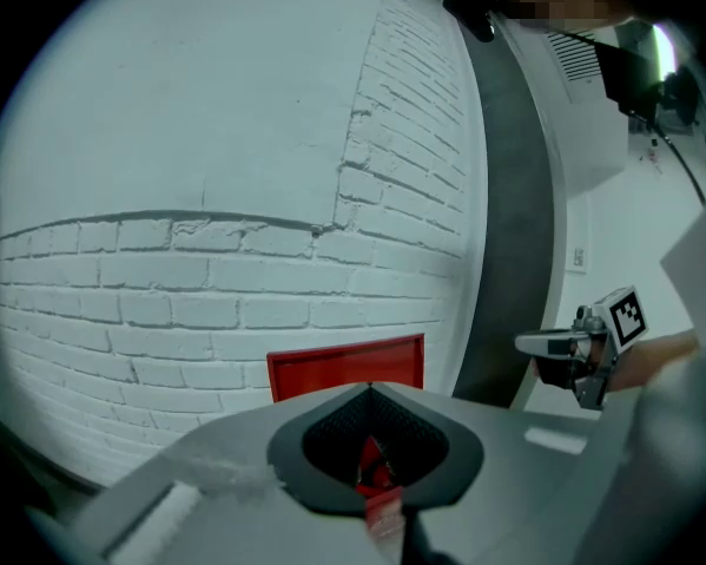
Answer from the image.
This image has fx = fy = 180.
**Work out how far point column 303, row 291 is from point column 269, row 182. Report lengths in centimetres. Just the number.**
19.3

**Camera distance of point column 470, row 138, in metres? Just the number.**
0.418

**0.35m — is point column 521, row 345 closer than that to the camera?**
Yes.

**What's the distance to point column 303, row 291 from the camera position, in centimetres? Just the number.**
30.8

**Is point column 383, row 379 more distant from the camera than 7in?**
Yes.

